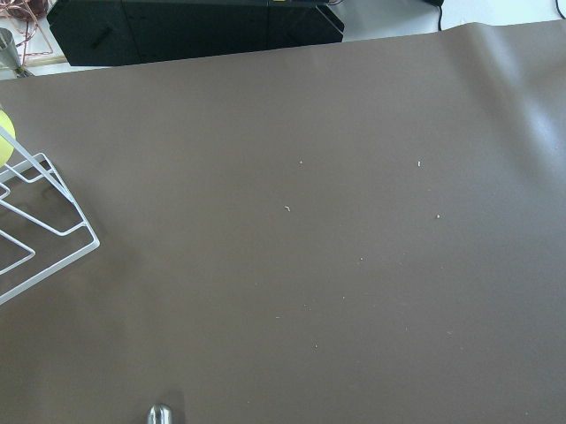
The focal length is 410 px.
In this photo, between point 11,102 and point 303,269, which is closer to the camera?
point 303,269

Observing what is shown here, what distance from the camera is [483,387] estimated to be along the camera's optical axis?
419 millimetres

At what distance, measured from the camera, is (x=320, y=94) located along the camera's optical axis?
541mm

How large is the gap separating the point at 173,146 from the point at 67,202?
13.5 centimetres

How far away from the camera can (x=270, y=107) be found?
529 millimetres

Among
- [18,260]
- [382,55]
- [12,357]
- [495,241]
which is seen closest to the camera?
[12,357]

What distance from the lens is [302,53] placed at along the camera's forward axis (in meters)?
0.565

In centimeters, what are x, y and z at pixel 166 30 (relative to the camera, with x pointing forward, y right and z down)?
(55.6, -15.8, -24.9)

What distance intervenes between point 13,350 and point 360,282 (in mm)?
357

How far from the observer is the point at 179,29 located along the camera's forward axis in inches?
21.84

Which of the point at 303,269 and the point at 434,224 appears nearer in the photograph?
the point at 303,269

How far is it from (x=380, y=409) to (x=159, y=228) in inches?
11.72

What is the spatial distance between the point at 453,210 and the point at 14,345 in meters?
0.494

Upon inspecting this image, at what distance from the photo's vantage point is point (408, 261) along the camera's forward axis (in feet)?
1.522

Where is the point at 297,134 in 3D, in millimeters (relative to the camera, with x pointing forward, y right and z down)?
(516, 18, -100)

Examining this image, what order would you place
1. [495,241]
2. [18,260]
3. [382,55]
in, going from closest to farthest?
[18,260]
[495,241]
[382,55]

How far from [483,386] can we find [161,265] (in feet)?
1.173

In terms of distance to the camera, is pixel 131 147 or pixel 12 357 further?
pixel 131 147

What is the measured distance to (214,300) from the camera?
1.419ft

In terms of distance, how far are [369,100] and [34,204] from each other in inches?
16.66

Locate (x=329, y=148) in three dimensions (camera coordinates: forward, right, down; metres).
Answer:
(0.512, 0.057, -0.082)

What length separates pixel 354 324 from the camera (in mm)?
434

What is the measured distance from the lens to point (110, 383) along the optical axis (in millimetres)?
395
